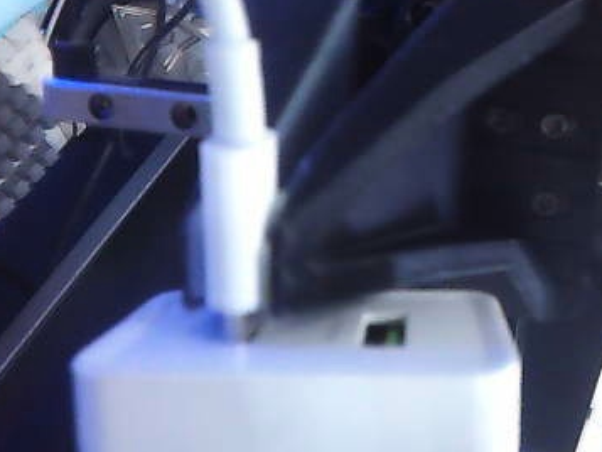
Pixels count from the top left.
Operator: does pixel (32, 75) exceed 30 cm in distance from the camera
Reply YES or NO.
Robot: YES
